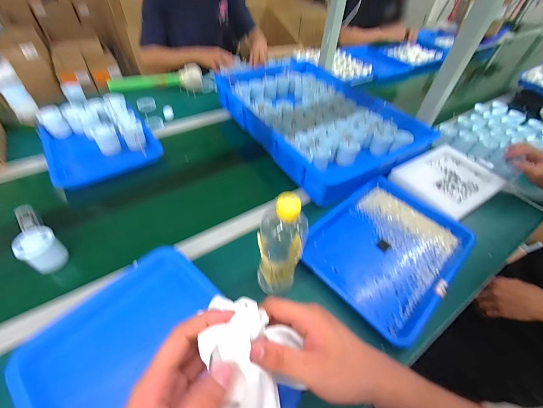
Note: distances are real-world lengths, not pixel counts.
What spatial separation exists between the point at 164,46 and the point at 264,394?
131.9cm

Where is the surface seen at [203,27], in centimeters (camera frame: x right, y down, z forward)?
(-31.0, -80.7, 114.2)

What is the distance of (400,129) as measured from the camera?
2.389ft

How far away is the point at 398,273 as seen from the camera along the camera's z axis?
493 mm

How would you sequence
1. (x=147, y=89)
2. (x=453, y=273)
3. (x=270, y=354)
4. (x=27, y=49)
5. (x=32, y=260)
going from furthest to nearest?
(x=27, y=49), (x=147, y=89), (x=453, y=273), (x=32, y=260), (x=270, y=354)

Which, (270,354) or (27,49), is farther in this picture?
(27,49)

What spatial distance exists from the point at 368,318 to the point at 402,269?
14.6 cm

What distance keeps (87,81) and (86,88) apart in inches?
2.44

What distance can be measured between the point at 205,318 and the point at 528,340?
2.371 ft

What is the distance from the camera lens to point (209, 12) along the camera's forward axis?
1107 mm

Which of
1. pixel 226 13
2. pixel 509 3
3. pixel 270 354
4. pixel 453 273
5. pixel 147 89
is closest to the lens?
pixel 270 354

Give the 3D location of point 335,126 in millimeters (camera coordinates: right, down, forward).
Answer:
(192, -233, 748)

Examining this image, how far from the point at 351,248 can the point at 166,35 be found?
1194 mm

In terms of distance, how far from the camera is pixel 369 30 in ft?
4.388

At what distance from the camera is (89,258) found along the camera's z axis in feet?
3.462

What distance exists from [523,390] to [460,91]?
7.103 feet

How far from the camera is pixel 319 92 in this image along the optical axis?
2.920 ft

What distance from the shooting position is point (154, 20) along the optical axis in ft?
3.472

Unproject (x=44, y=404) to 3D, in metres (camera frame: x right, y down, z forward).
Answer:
(-0.297, 0.261, 0.327)

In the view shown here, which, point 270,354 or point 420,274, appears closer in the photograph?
point 270,354

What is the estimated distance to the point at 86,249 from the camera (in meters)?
1.038

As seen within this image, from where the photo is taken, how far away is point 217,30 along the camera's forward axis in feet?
3.825

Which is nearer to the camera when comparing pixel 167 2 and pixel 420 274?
pixel 420 274
